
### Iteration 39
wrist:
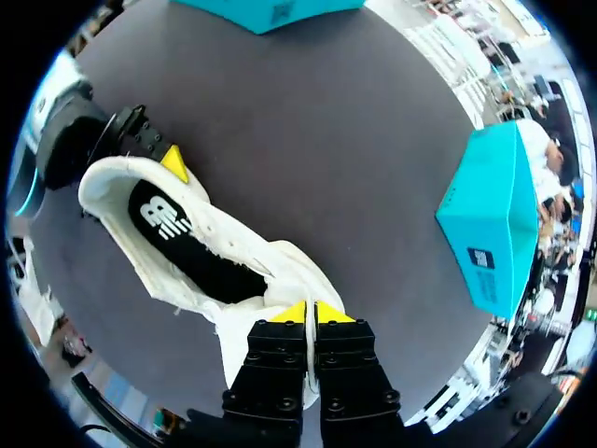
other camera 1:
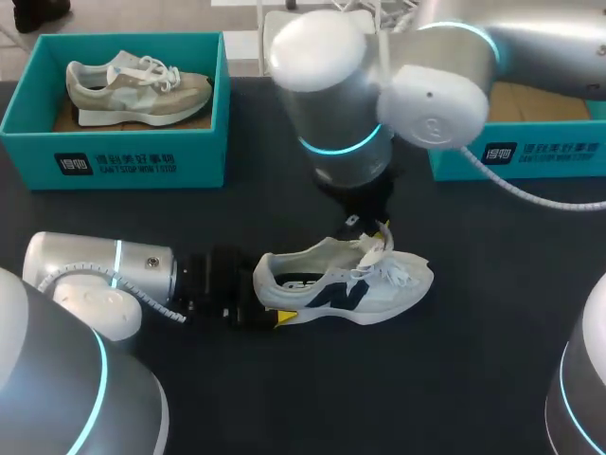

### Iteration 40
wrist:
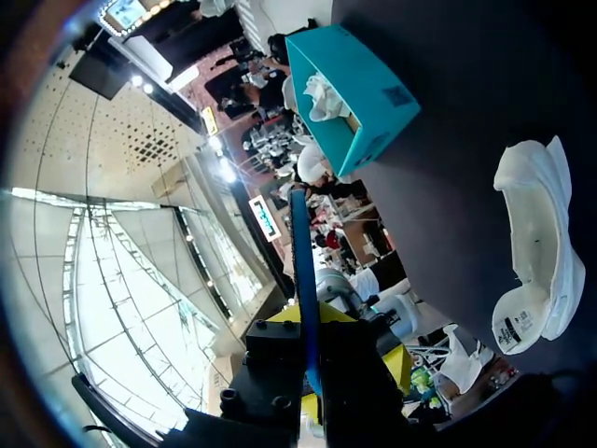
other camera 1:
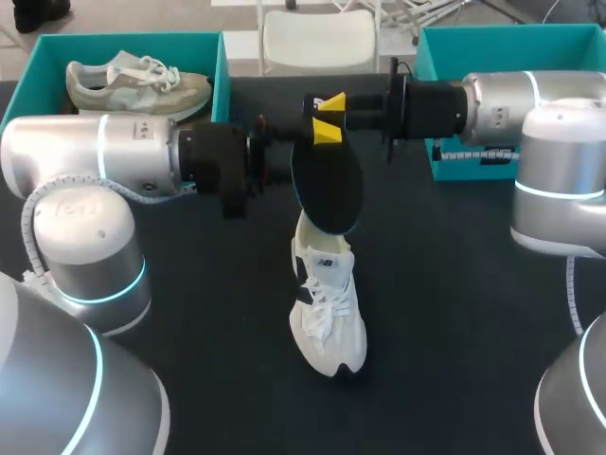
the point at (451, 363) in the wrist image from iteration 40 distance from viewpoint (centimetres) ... 106
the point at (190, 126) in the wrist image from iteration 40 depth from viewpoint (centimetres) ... 480
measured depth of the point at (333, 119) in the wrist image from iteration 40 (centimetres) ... 63
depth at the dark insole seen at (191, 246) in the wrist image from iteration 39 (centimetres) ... 15
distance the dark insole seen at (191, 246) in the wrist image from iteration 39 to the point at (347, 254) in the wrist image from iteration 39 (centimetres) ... 18
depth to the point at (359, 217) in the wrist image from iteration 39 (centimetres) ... 25
